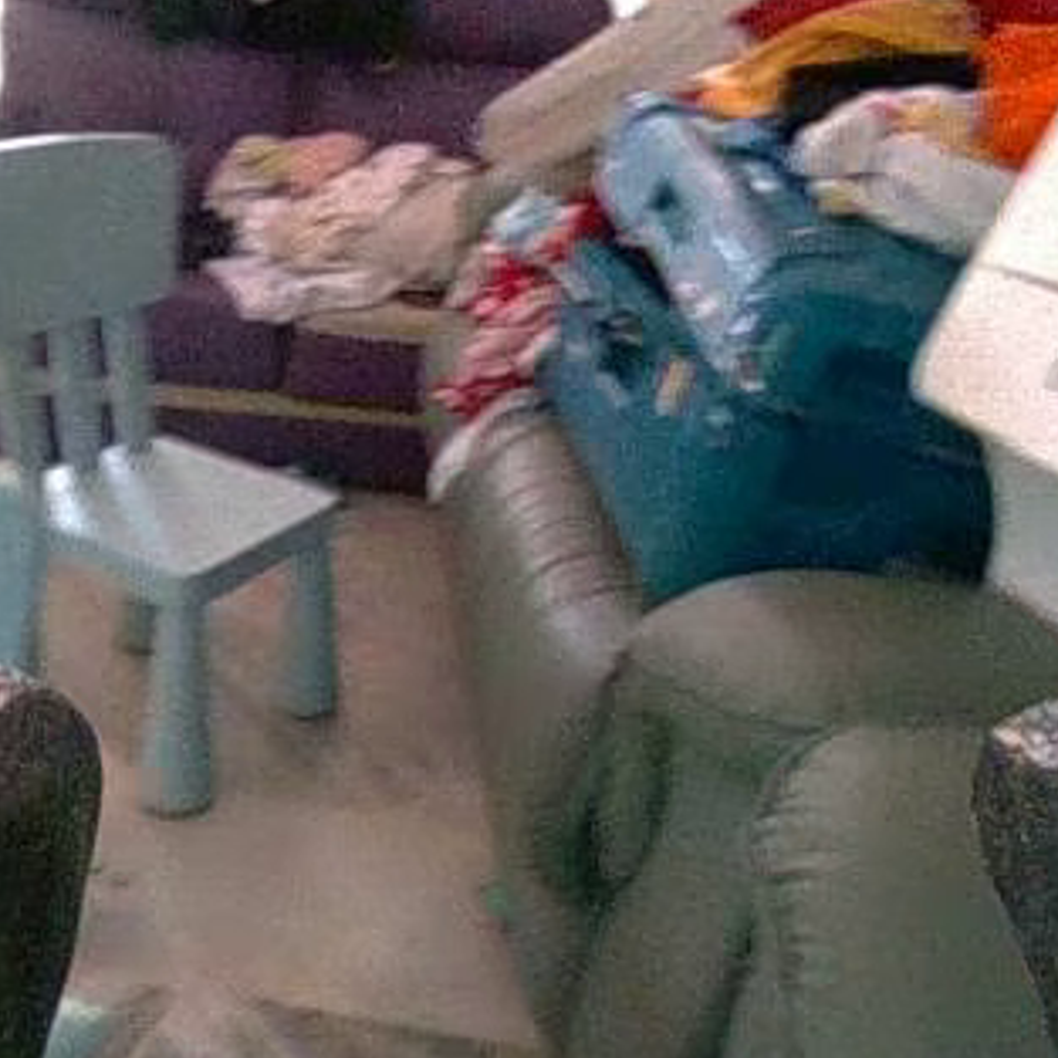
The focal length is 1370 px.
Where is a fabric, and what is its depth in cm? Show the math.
Position in the image: (924, 18)
Edge pixels: (699, 93), (970, 8)
Size in pixels = sqrt((970 - 699)^2 + (93 - 8)^2) = 284 px
Actual size: about 21.3 cm
Distance = focal length * actual size / size in pixels = 1370 * 21.3 / 284 = 102.8 cm
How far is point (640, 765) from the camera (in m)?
0.84
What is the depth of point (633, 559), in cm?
96.0
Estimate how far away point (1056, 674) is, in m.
0.68
